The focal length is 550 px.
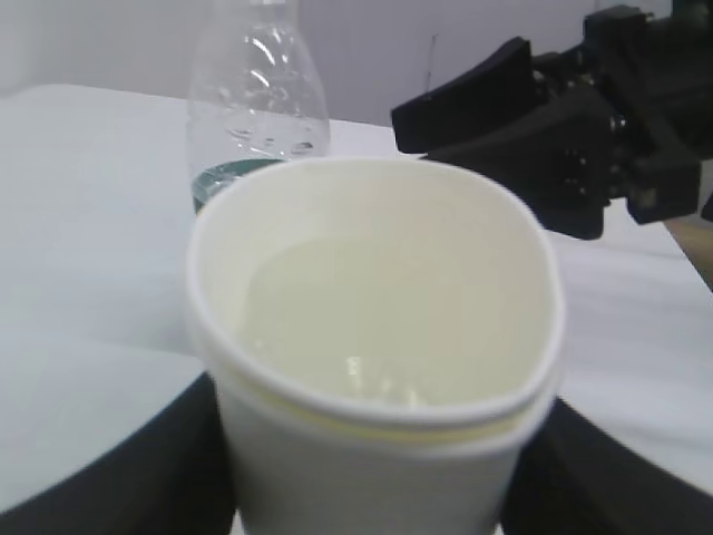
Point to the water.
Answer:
(379, 324)

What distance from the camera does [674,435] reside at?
251mm

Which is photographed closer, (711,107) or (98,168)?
(711,107)

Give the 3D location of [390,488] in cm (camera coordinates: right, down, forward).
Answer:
(0.4, 3.1, 7.2)

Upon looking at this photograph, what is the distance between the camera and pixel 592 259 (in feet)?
1.227

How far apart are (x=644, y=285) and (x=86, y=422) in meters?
0.324

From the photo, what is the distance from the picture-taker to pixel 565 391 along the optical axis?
26.8 cm

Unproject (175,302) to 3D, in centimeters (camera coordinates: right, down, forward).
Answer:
(-9.5, 2.8, 29.0)

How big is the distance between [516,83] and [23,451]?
0.799 feet

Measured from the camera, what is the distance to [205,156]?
0.728 ft

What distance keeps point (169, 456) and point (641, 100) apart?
17.9 centimetres

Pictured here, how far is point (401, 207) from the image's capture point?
0.383ft

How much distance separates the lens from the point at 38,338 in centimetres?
25.9

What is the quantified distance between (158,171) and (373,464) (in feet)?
1.254

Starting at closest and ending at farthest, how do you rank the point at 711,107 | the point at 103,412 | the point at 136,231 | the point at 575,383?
1. the point at 711,107
2. the point at 103,412
3. the point at 575,383
4. the point at 136,231

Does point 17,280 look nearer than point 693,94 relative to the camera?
No

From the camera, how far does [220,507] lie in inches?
3.74

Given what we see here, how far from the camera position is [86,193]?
0.374 metres
